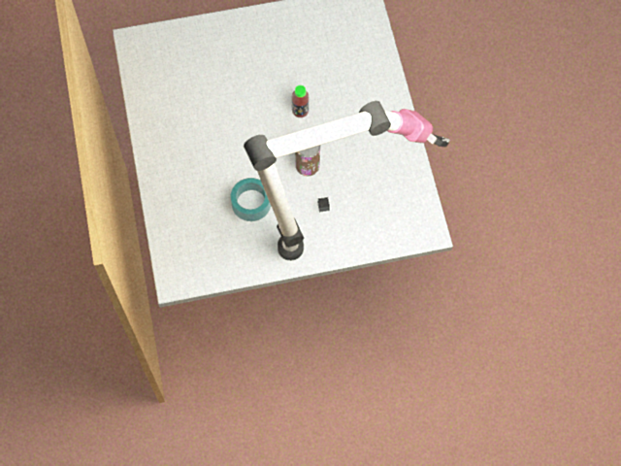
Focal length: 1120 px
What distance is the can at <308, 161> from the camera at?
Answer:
2.9 meters
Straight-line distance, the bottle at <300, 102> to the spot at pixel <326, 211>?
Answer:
0.3 meters
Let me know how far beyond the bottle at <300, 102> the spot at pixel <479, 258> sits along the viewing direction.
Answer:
0.9 meters
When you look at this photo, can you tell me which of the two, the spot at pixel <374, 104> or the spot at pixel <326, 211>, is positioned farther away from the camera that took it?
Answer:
The spot at pixel <326, 211>
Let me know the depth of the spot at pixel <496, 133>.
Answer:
4.1 meters
